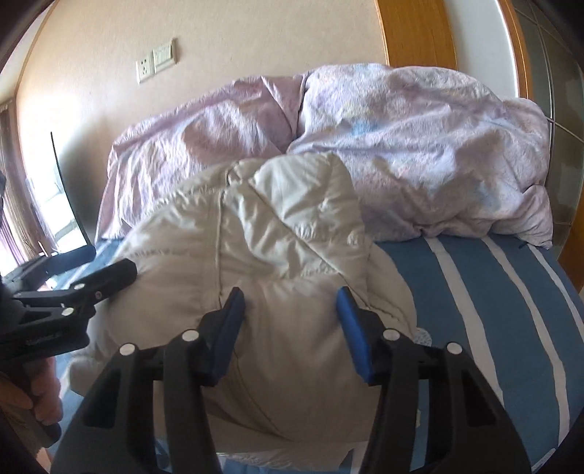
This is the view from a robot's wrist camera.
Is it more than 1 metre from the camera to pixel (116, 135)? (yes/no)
No
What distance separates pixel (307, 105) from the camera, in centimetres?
34.1 centimetres
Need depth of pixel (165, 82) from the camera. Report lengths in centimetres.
44.7 centimetres
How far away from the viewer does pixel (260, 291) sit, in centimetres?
14.0 centimetres
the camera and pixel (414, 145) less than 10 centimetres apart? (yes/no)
No
